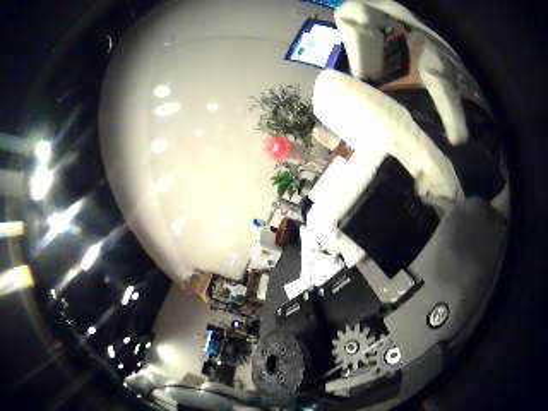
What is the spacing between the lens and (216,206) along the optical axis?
116.1 centimetres

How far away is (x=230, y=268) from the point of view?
187.2 cm

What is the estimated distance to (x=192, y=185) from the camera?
105.7cm

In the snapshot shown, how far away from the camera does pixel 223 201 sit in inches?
44.09

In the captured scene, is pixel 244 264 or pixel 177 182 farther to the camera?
pixel 244 264

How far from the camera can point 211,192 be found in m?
1.079

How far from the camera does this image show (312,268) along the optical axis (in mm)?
346

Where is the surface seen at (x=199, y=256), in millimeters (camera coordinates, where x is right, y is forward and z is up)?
(-1151, 1816, -839)

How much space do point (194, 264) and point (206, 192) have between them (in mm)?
1829

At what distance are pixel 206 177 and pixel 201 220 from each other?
55.2 cm

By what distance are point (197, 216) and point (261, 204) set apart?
746mm

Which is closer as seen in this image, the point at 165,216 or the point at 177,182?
the point at 177,182

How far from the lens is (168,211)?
1.312 metres

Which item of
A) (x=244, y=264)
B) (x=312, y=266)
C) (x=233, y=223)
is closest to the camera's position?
(x=312, y=266)

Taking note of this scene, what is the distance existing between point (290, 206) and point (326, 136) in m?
0.356

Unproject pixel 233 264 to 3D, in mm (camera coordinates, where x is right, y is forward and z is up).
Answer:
(-567, 1782, -911)

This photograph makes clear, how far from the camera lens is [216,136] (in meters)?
0.789

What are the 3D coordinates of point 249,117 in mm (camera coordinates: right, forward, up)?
(-139, 699, 527)

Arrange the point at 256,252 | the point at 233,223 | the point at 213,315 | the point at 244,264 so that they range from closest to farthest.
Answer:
the point at 256,252 → the point at 233,223 → the point at 244,264 → the point at 213,315

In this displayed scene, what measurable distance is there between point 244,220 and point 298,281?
85.9cm

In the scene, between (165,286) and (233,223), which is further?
(165,286)

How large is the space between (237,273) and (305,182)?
1.945m

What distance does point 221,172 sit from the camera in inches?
37.60
